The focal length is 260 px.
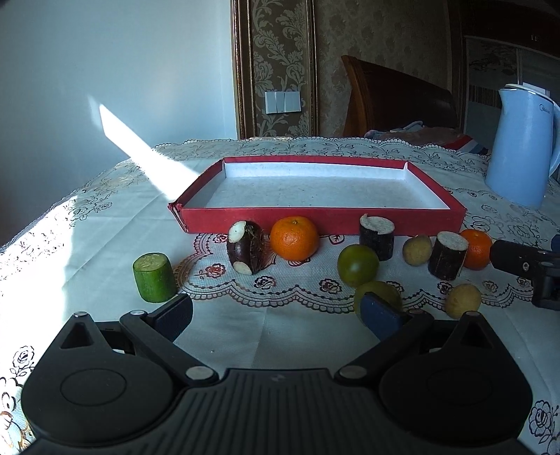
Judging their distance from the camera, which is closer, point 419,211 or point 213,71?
point 419,211

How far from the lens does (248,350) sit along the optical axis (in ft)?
0.505

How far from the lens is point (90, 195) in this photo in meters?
0.418

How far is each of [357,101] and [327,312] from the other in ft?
4.163

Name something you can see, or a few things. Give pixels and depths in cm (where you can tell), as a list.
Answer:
- empty red tray [315, 220]: 24.9 cm
- light blue kettle [522, 146]
- green citrus [358, 264]: 18.8 cm

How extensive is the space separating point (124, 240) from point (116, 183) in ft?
0.881

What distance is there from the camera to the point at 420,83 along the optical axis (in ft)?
5.064

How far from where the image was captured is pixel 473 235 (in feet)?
0.666

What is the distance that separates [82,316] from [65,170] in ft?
2.940

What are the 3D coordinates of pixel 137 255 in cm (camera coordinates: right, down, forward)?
(-14.4, 2.3, 24.2)

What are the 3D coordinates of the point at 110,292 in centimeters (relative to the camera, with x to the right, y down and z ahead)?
(-14.7, 5.3, 19.4)

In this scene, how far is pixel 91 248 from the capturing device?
0.254 metres

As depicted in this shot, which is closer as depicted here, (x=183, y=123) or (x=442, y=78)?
(x=183, y=123)

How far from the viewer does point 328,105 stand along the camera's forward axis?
3.842 ft

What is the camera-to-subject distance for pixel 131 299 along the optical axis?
18.9 centimetres

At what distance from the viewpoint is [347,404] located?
0.048 metres

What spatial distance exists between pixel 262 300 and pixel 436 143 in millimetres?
1472

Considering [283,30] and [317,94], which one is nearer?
[283,30]
